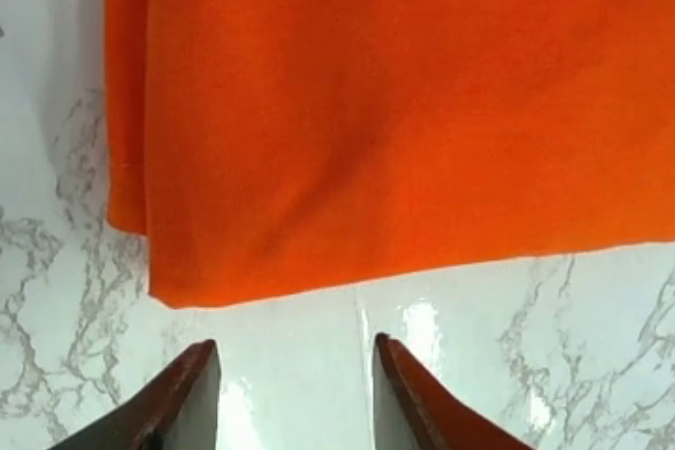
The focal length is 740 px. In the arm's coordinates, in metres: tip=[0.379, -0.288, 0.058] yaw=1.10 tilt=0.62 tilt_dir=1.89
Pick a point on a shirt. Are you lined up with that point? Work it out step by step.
Shirt: pixel (439, 21)
Going straight down, the gripper lands at: (245, 307)
Error right in the image ≈ 0.043 m
Error up in the image ≈ 0.061 m
Image right, in the arm's axes = (cos(yaw), sin(yaw)) = (cos(1.10), sin(1.10)) = (0.454, 0.891)
Image up, in the arm's axes = (-sin(yaw), cos(yaw)) = (-0.891, 0.454)
Move = error right × image right + error up × image up = 0.043 × (0.454, 0.891) + 0.061 × (-0.891, 0.454) = (-0.035, 0.066) m
New position = tip + move = (0.379, -0.288) + (-0.035, 0.066) = (0.344, -0.222) m
Length of the move = √((-0.035)² + 0.066²) = 0.075 m
Lined up (within 0.02 m)? 0.075 ≥ 0.02, so no
